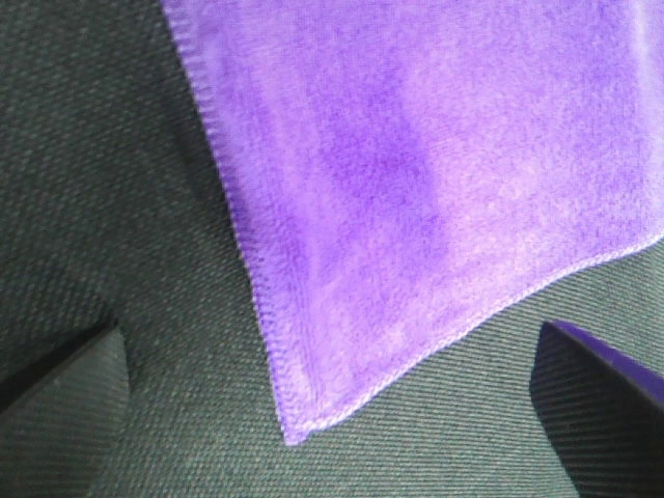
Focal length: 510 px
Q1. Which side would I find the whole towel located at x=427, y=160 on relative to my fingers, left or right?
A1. Going by the photo, right.

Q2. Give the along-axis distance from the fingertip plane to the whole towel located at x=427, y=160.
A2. Around 1.5in forward.

